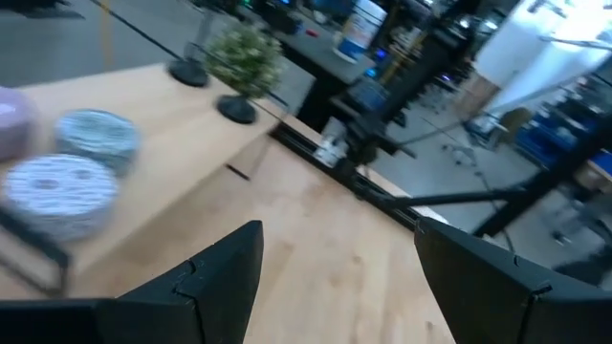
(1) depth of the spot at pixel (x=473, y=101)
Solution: The camera is 5.11 m from the spot at pixel (x=473, y=101).
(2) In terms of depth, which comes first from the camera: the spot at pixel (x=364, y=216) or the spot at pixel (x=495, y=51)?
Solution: It's the spot at pixel (x=364, y=216).
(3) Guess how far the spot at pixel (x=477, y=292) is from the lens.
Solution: I'd say 0.07 m.
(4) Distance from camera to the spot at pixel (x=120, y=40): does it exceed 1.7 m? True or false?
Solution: true
